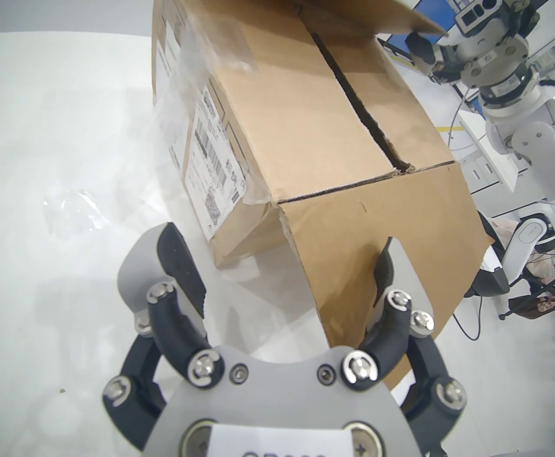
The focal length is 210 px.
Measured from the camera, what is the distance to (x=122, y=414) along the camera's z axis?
2.23 inches

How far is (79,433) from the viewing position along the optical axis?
137 mm

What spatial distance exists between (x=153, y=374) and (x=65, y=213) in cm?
20.5

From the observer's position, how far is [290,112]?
0.129m

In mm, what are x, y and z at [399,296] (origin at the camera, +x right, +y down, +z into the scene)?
(48, 27, 82)

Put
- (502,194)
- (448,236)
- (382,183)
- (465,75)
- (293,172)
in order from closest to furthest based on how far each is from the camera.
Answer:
(293,172)
(382,183)
(448,236)
(465,75)
(502,194)

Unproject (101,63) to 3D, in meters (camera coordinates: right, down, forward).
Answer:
(-0.242, -0.222, 0.253)

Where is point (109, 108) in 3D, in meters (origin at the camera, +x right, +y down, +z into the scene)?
(-0.211, -0.147, 0.239)

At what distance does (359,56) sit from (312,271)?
1.014 ft

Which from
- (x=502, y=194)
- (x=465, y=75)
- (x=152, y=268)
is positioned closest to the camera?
(x=152, y=268)

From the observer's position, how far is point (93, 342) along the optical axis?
16.3 centimetres

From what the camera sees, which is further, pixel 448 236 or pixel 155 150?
pixel 155 150

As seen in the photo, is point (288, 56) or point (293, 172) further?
point (288, 56)

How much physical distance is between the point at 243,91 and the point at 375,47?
308mm

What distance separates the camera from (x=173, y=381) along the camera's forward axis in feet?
0.588

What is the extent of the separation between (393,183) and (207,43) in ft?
0.506

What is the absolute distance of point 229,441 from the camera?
4.3 cm

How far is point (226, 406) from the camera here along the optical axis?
2.00 inches

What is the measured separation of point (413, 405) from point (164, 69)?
0.278 m

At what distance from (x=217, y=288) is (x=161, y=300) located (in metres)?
0.157

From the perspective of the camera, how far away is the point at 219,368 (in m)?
0.057

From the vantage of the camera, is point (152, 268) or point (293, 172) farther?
point (293, 172)

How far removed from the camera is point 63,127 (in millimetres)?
208
